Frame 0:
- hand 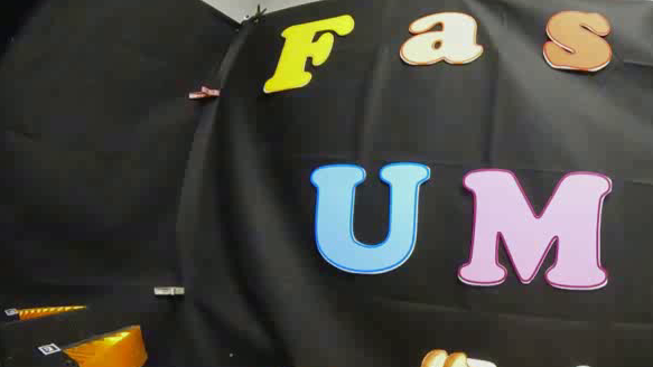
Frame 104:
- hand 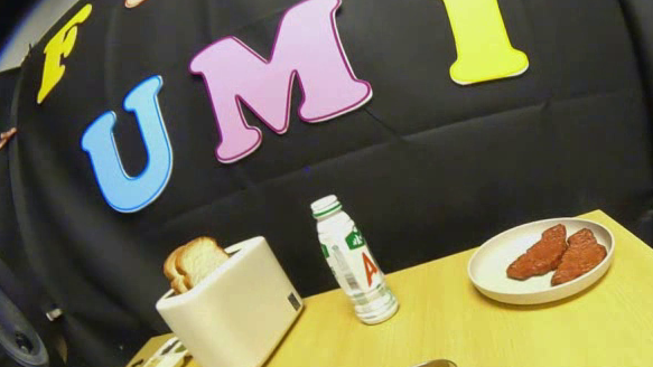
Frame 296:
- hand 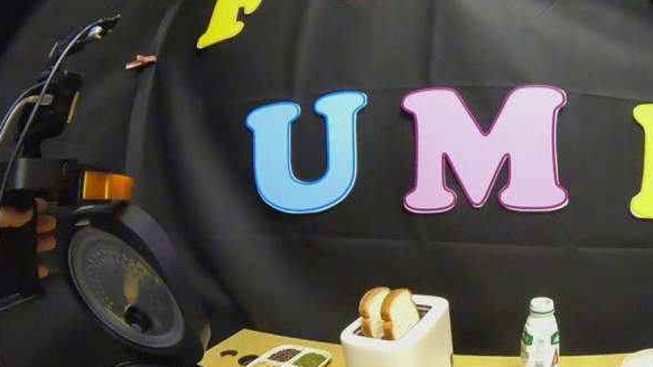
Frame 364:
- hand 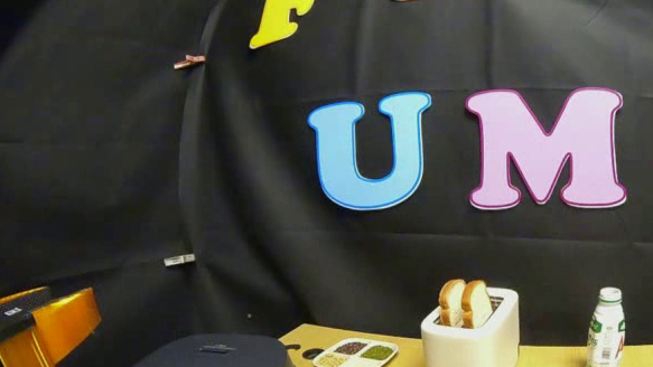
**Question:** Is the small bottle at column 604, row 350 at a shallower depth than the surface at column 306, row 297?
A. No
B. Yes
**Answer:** B. Yes

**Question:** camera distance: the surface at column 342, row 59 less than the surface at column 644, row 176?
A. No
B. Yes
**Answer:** A. No

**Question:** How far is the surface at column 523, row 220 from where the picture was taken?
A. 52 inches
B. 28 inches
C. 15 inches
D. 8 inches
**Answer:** B. 28 inches

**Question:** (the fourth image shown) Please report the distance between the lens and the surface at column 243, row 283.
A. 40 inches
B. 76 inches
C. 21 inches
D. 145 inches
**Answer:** A. 40 inches

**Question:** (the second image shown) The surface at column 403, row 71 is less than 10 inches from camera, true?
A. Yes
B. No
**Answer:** B. No

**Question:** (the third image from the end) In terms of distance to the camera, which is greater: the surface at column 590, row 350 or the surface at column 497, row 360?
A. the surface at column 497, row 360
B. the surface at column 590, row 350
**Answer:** A. the surface at column 497, row 360

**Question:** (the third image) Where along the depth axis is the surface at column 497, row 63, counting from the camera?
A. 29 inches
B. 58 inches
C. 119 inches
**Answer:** A. 29 inches

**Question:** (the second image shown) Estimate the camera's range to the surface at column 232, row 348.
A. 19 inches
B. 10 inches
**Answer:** A. 19 inches

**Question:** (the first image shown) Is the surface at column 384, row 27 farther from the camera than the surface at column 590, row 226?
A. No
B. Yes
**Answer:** B. Yes

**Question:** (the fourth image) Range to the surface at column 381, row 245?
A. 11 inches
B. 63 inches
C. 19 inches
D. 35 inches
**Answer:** D. 35 inches

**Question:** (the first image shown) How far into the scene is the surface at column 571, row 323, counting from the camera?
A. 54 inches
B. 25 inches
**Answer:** B. 25 inches

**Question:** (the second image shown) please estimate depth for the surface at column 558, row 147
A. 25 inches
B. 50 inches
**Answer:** A. 25 inches

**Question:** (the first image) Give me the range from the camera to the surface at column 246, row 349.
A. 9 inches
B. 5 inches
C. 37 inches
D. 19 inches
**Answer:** C. 37 inches

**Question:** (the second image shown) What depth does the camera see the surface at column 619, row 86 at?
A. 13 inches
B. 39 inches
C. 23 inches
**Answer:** C. 23 inches

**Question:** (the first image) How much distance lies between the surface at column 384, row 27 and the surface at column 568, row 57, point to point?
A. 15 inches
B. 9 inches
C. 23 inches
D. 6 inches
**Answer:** C. 23 inches

